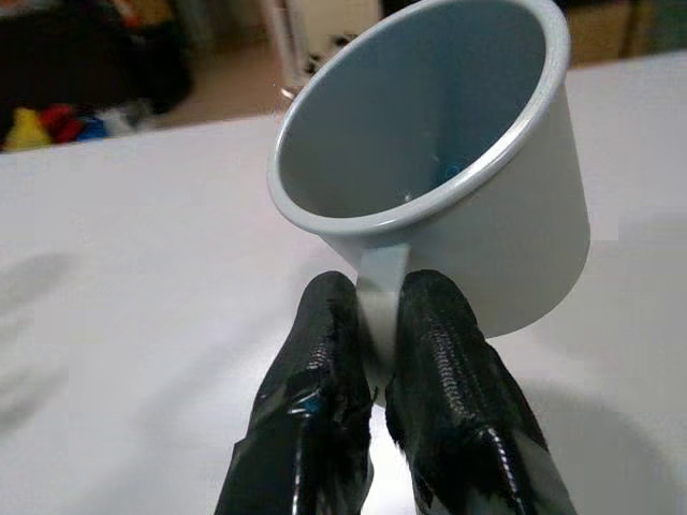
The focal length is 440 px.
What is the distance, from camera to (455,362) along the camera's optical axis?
0.211ft

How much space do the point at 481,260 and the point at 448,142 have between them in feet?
0.228

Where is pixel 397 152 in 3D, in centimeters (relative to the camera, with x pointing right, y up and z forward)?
(2.0, 3.7, 15.9)

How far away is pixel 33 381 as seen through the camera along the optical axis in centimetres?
30.1

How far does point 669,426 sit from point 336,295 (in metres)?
0.193

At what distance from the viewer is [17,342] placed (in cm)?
33.8

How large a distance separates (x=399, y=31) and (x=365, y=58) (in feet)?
0.043

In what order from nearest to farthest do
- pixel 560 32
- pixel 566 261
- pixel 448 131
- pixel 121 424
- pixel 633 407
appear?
pixel 560 32
pixel 566 261
pixel 448 131
pixel 633 407
pixel 121 424

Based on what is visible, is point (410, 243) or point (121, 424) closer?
point (410, 243)

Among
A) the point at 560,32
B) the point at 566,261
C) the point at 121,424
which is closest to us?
the point at 560,32

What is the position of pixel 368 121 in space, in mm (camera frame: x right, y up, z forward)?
(9, 45, 150)

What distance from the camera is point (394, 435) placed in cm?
8.0

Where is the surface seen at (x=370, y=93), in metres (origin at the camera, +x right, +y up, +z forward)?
(0.009, 0.053, 0.145)

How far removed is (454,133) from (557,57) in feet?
0.211

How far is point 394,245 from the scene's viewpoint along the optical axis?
95 millimetres

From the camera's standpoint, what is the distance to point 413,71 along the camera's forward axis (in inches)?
5.50

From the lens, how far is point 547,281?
120 mm

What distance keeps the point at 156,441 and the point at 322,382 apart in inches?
8.79

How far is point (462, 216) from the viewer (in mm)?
90

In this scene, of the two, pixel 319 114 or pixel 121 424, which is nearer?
pixel 319 114

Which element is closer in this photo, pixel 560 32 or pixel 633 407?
pixel 560 32

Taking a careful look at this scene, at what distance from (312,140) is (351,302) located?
72mm

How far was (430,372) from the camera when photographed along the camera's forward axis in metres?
0.065
